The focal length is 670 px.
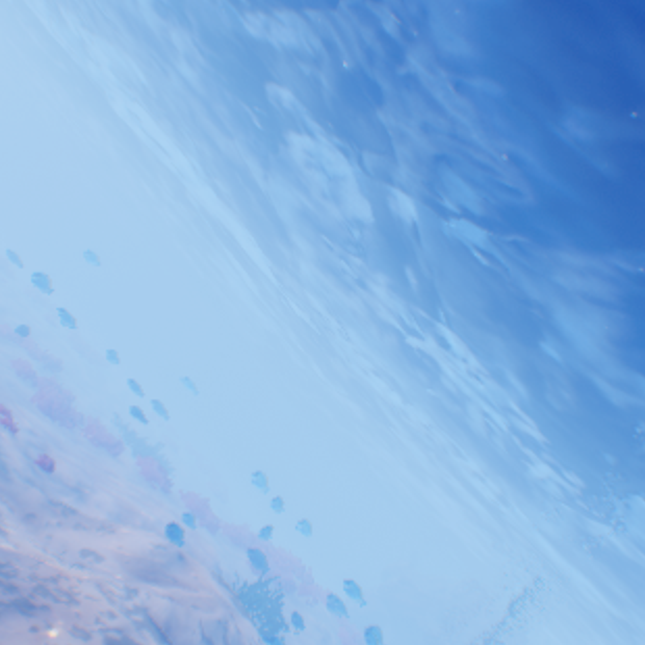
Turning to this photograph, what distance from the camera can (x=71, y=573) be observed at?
806 cm

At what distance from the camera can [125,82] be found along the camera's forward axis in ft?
116

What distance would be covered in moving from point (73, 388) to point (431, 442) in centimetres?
2068

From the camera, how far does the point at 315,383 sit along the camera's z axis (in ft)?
212

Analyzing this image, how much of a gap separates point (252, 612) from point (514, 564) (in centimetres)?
3231

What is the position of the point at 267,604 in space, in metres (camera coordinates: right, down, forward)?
(-1.82, 9.30, 21.81)

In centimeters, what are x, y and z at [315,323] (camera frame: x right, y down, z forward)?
(-48, 11, 4228)

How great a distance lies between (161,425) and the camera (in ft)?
174

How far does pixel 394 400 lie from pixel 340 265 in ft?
46.4

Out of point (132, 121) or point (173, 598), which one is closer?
point (173, 598)

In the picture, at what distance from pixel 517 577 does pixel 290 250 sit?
3422 cm

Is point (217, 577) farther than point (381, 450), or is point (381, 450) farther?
point (381, 450)

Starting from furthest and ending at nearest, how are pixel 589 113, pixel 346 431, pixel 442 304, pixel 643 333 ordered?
pixel 346 431 > pixel 442 304 > pixel 643 333 > pixel 589 113

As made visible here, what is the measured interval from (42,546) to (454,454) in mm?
31061

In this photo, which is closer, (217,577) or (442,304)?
(217,577)

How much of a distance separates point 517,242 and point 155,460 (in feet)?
56.7

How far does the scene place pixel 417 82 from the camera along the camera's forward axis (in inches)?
552

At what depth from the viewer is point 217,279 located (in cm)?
6667

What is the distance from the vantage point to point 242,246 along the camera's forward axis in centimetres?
4302

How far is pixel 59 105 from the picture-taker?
66.0m

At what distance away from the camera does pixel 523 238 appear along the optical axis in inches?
596

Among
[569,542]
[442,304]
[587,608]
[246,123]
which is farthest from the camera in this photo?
[587,608]

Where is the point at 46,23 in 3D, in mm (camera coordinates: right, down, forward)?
(-17055, -18416, 41134)
